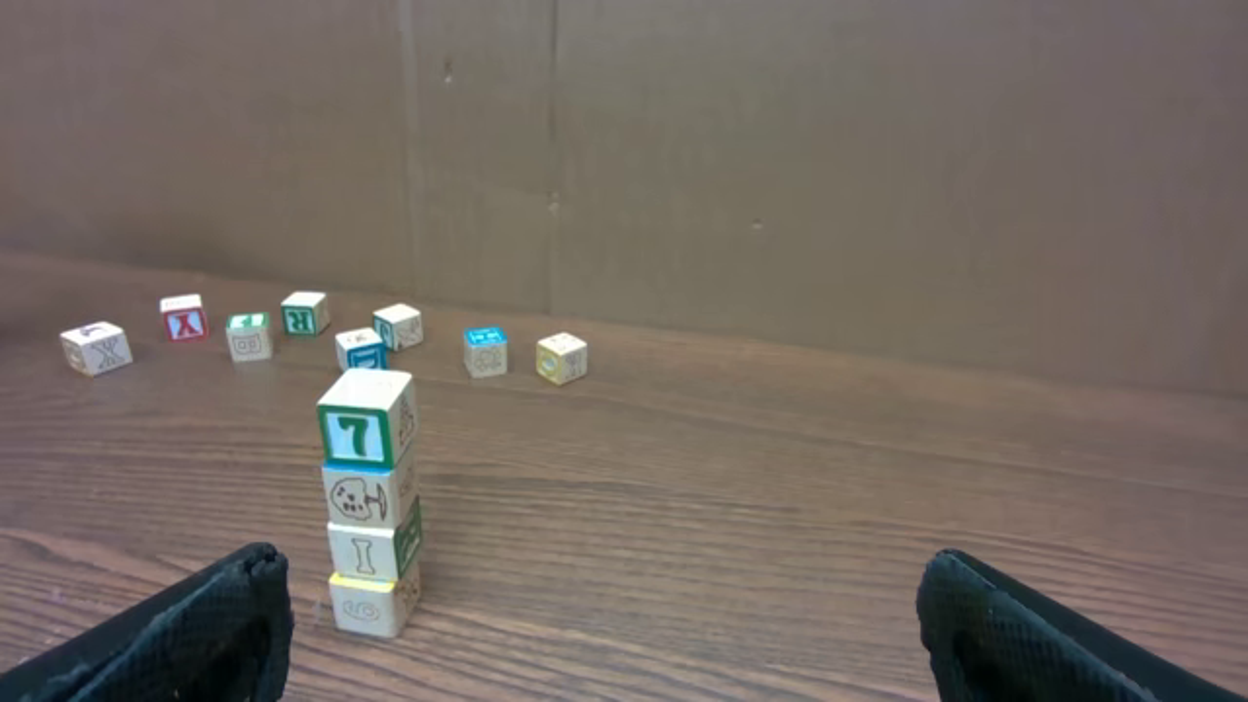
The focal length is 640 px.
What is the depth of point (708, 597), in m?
0.330
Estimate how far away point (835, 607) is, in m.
0.328
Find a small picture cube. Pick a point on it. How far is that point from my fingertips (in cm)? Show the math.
Where the fingertips would meet: pixel (617, 580), depth ≈ 9.5 cm
Small picture cube: pixel (98, 348), depth ≈ 48.4 cm
Forward = object depth − fingertip depth = 48.4 − 9.5 = 38.9 cm
Right of the fingertips ≈ -40.2 cm
Down from the fingertips ≈ -3.5 cm
Total distance = √(forward² + right² + down²) = √(38.9² + (-40.2)² + (-3.5)²) = 56.0 cm
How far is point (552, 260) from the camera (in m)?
0.637
